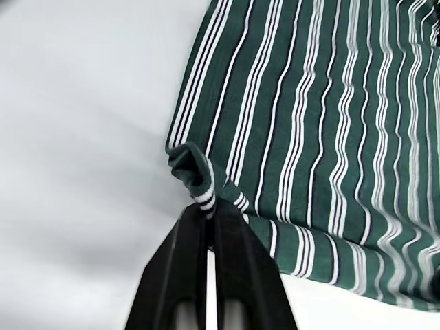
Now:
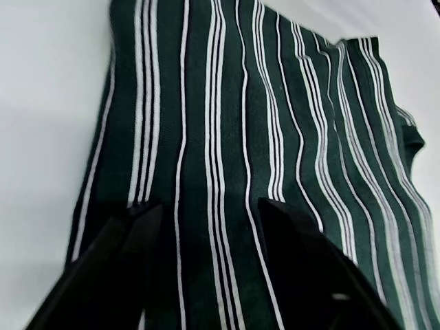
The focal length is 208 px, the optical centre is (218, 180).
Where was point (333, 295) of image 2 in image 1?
on the gripper
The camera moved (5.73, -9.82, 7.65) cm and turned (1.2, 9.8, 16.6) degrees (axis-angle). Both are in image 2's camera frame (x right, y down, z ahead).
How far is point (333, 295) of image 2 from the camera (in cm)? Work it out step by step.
In image 1: it moves with the camera, so can't triangulate
Depth ≈ 5.4 cm
